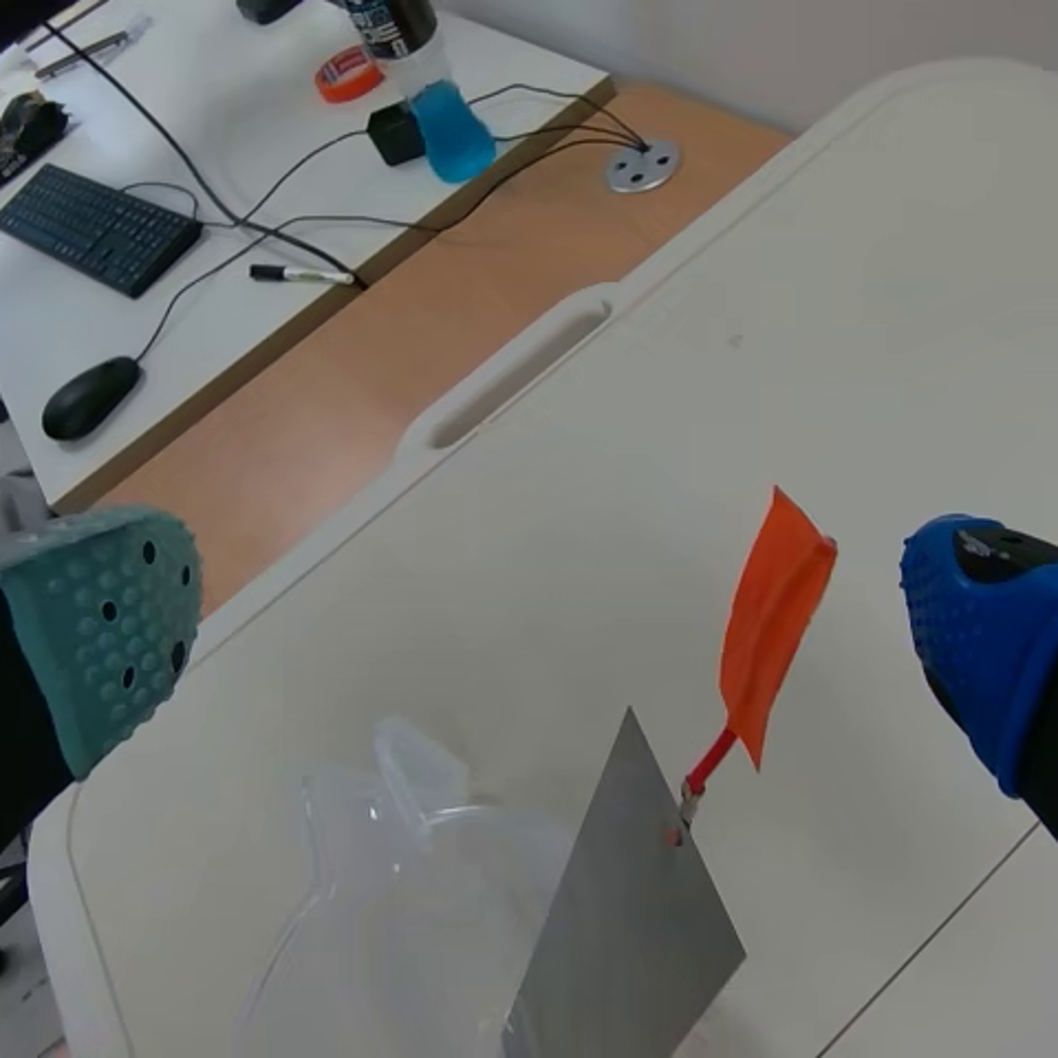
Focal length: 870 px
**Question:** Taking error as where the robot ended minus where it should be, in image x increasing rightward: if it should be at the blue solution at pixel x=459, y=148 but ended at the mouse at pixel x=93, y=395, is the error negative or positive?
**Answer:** Negative

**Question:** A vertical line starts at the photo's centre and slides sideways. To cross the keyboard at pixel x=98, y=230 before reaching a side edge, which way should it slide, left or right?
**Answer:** Left

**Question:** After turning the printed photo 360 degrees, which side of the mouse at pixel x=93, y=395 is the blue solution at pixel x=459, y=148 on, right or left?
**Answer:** Right

